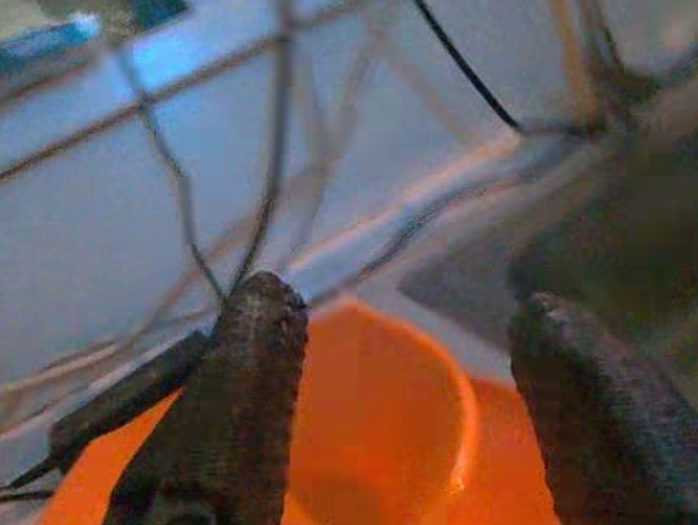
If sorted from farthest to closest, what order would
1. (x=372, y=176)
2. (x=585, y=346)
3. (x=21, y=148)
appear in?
(x=372, y=176)
(x=21, y=148)
(x=585, y=346)

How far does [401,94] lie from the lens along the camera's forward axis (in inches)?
18.37

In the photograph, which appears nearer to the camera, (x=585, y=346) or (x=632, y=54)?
(x=585, y=346)

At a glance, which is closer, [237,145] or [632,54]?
[237,145]

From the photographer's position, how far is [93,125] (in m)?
0.387

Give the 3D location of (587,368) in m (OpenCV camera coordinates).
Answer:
(0.031, 0.014, 0.072)

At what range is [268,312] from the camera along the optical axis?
86 millimetres

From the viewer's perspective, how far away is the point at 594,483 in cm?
6.9

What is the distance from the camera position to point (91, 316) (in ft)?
1.371

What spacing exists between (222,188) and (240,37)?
0.107 meters

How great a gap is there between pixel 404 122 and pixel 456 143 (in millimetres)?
54

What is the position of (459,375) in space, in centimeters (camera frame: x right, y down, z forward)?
(3.4, 3.5, 17.3)

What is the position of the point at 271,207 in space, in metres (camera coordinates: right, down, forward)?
(-0.060, -0.042, 0.442)

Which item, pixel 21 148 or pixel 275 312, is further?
pixel 21 148

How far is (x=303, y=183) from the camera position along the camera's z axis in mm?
453

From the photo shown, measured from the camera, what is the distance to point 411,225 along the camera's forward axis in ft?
1.593

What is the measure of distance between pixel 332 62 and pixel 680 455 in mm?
420

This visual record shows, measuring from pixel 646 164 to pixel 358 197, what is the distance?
0.233 metres

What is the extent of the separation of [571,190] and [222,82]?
11.21 inches

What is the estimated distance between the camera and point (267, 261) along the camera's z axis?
0.456 meters

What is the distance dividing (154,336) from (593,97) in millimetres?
426

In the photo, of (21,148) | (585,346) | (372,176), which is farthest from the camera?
(372,176)

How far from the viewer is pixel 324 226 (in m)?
0.469
